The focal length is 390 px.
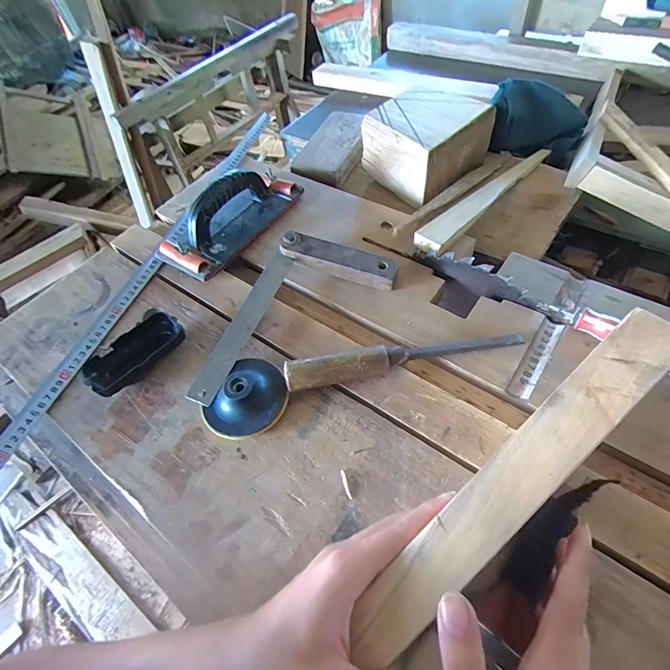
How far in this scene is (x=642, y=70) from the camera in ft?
2.67

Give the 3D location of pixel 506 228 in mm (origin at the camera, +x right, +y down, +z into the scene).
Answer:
(251, -157, 565)

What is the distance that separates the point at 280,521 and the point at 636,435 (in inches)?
13.01

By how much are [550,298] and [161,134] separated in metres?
1.29

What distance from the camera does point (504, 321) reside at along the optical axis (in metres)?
0.44

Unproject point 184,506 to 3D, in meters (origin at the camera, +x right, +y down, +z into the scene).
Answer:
(-0.139, 0.158, 0.354)

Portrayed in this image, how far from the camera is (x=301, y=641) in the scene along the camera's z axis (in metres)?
0.21

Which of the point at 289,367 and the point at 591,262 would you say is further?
the point at 591,262

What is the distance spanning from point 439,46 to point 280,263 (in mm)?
929

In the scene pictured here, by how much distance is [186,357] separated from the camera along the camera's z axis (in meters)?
0.45

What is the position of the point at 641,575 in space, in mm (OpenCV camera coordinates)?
(231, 181, 291)

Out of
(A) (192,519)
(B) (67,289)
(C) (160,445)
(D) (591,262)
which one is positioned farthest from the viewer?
(D) (591,262)

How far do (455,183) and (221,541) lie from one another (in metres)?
0.56

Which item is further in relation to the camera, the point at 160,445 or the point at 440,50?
the point at 440,50

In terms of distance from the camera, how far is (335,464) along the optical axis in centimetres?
36.0

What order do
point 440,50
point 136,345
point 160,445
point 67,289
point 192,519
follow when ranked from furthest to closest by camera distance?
point 440,50, point 67,289, point 136,345, point 160,445, point 192,519

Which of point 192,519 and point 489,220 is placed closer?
point 192,519

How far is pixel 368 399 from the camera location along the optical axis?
395 mm

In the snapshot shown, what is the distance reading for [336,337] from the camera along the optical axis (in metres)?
0.45

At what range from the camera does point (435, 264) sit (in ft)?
1.57

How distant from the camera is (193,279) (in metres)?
0.52

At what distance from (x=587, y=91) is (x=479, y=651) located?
1.09 m

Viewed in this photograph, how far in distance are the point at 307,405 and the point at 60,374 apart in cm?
30.0
